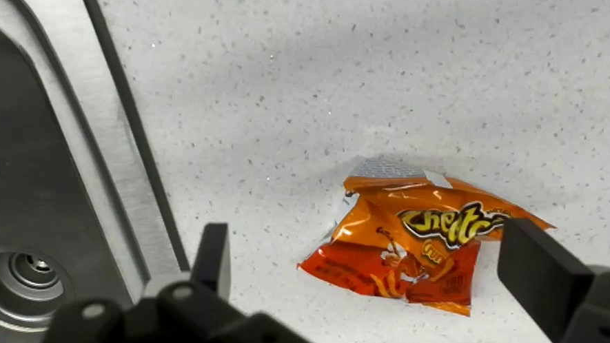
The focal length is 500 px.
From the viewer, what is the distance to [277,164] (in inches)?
12.32

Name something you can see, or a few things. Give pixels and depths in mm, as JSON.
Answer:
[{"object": "sink", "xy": [99, 105], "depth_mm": 286}, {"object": "counter", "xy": [251, 113], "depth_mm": 297}]

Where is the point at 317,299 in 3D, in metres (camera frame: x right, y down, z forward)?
(0.009, 0.093, 0.364)

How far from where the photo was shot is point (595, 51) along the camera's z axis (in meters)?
0.29

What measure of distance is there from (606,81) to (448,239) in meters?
0.13

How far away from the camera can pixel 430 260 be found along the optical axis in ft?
0.96

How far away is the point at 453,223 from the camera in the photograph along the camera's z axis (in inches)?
10.92

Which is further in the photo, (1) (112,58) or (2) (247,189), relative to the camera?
(2) (247,189)

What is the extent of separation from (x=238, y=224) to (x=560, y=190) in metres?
0.21

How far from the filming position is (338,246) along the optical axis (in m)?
0.32

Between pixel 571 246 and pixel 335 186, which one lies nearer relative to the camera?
pixel 335 186

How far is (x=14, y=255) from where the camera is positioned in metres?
0.53

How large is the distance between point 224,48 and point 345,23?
0.07m

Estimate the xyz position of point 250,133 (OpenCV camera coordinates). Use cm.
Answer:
(-3.3, -2.3, 30.3)

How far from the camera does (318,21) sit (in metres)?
0.28

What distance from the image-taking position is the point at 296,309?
0.37 metres

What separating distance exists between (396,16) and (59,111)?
0.20 metres

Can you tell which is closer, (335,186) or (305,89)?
(305,89)
